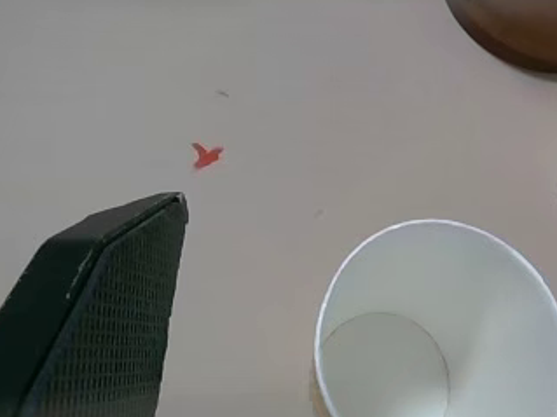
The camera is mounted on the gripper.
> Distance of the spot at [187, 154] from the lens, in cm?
29 centimetres.
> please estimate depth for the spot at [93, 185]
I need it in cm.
28 centimetres.
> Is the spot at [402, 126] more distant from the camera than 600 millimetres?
No.
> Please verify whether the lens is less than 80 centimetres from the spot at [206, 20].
Yes.
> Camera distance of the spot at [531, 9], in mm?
328 millimetres.
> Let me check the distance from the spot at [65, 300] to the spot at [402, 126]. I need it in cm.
25 centimetres.
